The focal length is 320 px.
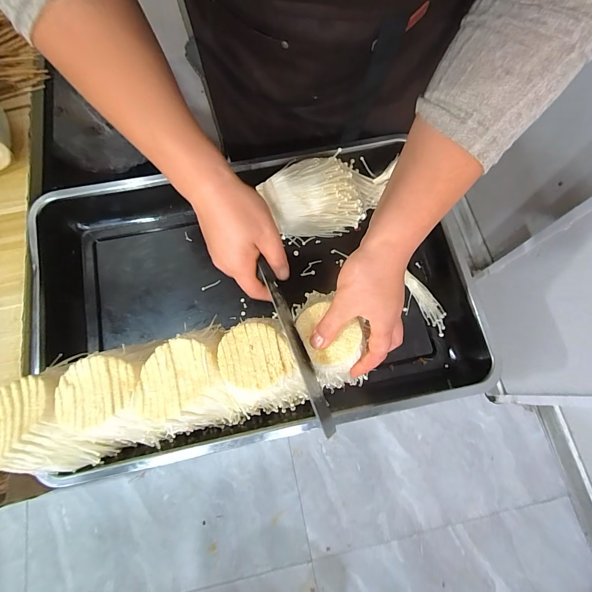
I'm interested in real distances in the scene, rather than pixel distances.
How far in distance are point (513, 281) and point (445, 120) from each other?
77.1cm

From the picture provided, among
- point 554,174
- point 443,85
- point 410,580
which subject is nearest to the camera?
point 443,85

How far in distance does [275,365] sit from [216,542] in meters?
0.905

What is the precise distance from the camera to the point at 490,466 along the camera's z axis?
99.2cm

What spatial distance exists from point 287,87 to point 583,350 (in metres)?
0.772

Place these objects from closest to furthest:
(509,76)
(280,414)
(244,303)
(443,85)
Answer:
(509,76) < (443,85) < (280,414) < (244,303)

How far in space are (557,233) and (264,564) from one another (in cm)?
113.8

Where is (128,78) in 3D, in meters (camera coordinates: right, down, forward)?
(-0.138, -0.179, 0.266)

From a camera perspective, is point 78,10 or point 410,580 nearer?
point 78,10

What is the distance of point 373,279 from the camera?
1.003ft

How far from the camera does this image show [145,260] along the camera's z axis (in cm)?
51.2

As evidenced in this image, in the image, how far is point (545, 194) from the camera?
857mm

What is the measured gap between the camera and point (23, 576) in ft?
2.999

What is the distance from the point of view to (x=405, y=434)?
1024mm

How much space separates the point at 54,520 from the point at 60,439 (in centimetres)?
93.2

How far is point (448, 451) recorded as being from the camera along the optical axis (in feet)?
3.294

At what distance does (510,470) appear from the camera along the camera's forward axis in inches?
38.81

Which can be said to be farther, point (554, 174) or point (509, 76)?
point (554, 174)

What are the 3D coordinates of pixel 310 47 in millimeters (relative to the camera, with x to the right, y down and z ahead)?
(16, -272, 353)

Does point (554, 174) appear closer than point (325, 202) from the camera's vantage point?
No

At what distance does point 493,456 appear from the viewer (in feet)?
3.263

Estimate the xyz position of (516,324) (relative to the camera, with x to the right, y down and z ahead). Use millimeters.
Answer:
(600, 77, 874)

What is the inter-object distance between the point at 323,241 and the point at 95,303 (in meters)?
0.363
